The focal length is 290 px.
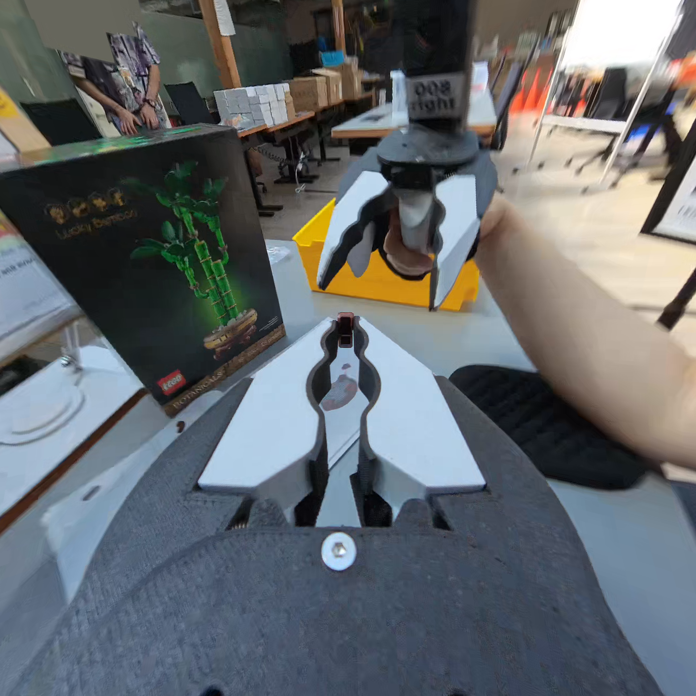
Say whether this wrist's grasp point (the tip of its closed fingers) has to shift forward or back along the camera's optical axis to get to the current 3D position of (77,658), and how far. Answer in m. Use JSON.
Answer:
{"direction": "back", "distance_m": 0.112}

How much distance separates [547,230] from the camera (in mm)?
2367

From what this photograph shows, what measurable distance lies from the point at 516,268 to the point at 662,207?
627 millimetres

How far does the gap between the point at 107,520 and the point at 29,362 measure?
1.442m

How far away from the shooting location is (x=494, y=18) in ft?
14.923

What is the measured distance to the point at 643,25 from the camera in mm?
2286

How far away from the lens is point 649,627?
0.673 ft

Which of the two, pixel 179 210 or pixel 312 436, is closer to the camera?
pixel 312 436

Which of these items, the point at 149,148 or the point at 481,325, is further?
the point at 481,325

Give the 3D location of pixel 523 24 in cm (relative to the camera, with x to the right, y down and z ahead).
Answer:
(277.6, -510.9, 460.6)

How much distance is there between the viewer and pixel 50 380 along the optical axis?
0.400 metres

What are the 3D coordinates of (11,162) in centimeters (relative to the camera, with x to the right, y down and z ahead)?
(-22.0, -12.1, 19.0)

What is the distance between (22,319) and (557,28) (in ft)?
22.313

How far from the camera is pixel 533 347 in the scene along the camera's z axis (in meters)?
0.302

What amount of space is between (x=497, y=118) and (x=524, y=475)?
1801 millimetres

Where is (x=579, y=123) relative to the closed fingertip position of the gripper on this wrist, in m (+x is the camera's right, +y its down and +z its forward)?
(2.479, -2.394, 2.973)

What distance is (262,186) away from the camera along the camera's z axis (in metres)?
3.786

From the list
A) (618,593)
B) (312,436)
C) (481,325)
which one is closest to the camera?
(312,436)

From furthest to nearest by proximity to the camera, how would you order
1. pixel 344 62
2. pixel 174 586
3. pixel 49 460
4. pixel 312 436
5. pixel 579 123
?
1. pixel 344 62
2. pixel 579 123
3. pixel 49 460
4. pixel 312 436
5. pixel 174 586

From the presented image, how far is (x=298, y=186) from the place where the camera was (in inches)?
150.54

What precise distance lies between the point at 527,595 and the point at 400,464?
0.030 metres

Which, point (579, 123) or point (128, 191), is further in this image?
point (579, 123)

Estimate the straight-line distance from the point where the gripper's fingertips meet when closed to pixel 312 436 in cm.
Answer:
8.6

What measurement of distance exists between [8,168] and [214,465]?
254 millimetres

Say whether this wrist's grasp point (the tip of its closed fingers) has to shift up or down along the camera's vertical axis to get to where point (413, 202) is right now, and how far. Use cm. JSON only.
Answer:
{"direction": "up", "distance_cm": 9.7}

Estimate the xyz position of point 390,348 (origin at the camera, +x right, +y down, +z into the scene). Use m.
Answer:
(0.016, 0.000, 0.110)

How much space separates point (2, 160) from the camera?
194mm
